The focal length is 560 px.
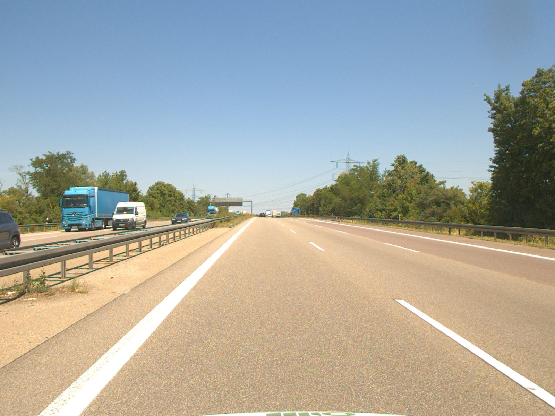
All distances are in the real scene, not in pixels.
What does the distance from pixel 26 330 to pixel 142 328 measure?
1427 mm

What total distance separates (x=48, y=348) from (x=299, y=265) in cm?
991

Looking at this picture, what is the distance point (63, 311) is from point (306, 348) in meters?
4.12

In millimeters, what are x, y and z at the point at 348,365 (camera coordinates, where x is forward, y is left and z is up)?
(5533, -702, -1484)

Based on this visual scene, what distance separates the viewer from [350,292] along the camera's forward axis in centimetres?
1058

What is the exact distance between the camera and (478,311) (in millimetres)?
8712

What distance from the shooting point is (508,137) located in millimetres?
37214

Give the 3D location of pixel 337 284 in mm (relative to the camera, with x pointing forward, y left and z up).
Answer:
(11696, -1248, -1522)

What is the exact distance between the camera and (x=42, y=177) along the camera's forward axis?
77.5m

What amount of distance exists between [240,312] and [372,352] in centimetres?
279

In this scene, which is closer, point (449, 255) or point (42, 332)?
point (42, 332)

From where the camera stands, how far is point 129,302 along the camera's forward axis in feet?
30.2

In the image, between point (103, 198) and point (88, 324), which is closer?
point (88, 324)

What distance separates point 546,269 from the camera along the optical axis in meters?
15.5

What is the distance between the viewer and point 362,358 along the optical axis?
5.79 metres

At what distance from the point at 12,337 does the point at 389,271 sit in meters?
9.83

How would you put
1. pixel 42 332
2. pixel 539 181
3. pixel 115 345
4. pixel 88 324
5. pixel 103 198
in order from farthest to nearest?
pixel 103 198
pixel 539 181
pixel 88 324
pixel 42 332
pixel 115 345

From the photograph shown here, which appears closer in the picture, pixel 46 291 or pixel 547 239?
pixel 46 291

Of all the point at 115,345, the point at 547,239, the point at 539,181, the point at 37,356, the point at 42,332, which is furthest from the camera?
the point at 539,181

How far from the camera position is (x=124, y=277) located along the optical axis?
12.8 meters

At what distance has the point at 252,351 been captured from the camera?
20.0ft

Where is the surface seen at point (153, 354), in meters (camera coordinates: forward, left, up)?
(5.93, 1.31, -1.47)

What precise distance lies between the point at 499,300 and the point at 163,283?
6.56 meters
